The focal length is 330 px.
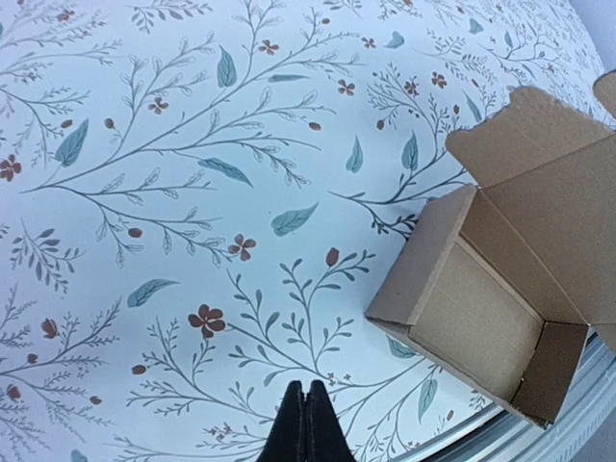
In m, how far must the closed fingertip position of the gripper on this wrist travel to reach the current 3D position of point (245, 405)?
0.10

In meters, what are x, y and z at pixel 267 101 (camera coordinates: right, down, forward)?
(-0.025, -0.081, 0.202)

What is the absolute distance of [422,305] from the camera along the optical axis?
0.490 feet

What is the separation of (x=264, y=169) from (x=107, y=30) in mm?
160

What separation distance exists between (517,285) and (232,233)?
0.22m

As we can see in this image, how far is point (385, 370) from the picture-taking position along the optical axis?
19.6cm

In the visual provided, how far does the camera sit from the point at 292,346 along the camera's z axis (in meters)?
0.18

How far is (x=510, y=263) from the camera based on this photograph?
207mm

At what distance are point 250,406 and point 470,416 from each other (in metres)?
0.17

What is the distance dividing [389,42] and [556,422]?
0.42 metres

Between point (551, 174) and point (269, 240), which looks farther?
point (269, 240)

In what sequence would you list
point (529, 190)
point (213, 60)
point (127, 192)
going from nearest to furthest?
1. point (529, 190)
2. point (127, 192)
3. point (213, 60)

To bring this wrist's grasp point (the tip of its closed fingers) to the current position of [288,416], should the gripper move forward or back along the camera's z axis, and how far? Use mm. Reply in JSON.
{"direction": "back", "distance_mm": 21}

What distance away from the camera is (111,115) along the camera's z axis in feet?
0.57

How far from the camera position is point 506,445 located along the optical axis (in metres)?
0.21

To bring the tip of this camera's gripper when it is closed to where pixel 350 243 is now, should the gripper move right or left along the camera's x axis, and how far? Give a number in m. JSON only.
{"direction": "right", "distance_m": 0.028}

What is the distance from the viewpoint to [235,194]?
18.8cm

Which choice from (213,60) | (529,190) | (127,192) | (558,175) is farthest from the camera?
(213,60)

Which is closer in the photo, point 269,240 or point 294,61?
point 269,240

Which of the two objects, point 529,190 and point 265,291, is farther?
point 265,291

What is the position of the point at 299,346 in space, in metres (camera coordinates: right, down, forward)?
(-0.003, 0.070, 0.184)

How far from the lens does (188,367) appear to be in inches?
6.51

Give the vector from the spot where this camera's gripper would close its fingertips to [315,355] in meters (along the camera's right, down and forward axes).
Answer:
(0.006, 0.025, 0.093)

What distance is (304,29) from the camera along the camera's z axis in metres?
0.22

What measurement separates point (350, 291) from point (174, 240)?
0.11m

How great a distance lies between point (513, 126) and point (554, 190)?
0.04 m

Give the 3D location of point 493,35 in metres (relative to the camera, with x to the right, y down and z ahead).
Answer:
(0.215, -0.218, 0.289)
